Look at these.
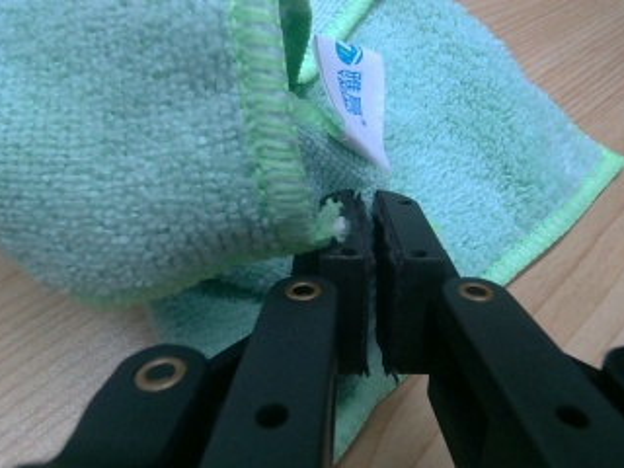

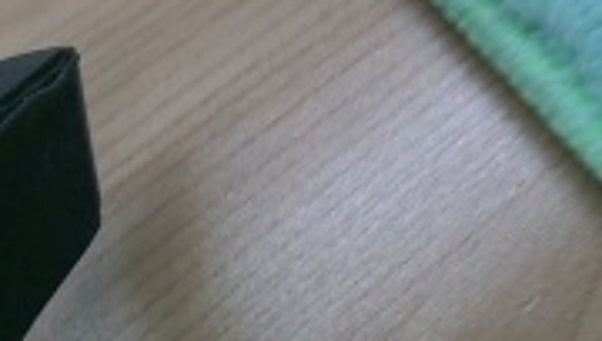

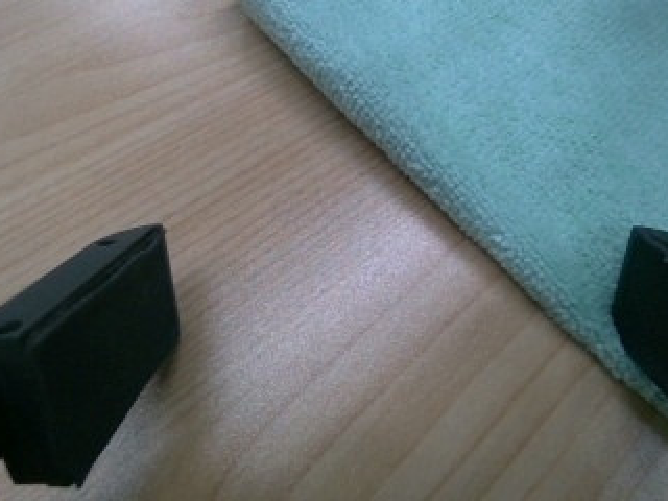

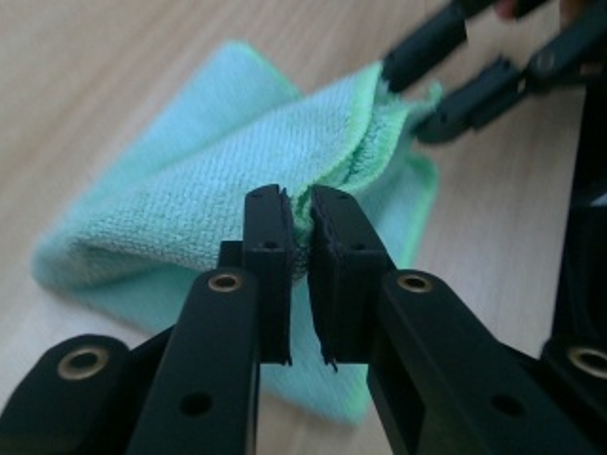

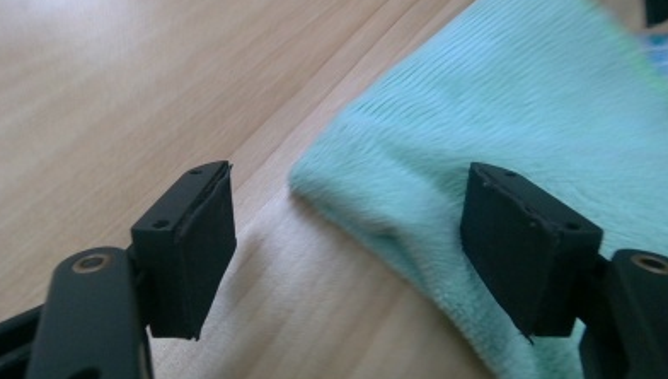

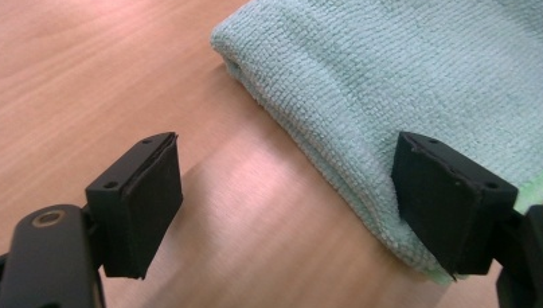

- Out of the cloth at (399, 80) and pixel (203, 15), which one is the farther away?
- Pixel (203, 15).
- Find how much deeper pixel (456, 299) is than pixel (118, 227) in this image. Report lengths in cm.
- 2.9 centimetres.
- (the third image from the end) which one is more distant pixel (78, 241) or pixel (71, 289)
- Pixel (71, 289).
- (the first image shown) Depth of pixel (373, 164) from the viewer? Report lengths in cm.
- 11.7 centimetres.
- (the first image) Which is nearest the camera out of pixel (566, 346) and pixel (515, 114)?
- Pixel (566, 346).
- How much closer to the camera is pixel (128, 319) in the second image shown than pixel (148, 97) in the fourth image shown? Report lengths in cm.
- 7.9 centimetres.
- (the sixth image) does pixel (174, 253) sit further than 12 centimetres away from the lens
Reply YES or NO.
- NO.
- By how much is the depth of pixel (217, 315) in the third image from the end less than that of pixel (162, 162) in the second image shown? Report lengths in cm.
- 4.3 centimetres.
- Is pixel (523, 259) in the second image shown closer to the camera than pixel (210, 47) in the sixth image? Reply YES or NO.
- YES.
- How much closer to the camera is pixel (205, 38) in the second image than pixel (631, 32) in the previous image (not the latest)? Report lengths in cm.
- 5.1 centimetres.
